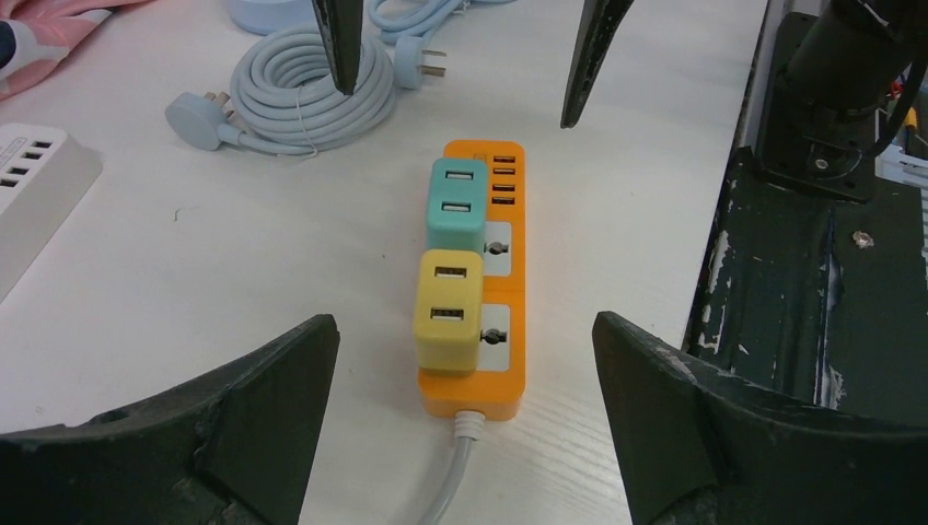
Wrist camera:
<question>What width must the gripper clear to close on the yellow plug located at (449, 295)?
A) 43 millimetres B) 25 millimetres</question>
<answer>B) 25 millimetres</answer>
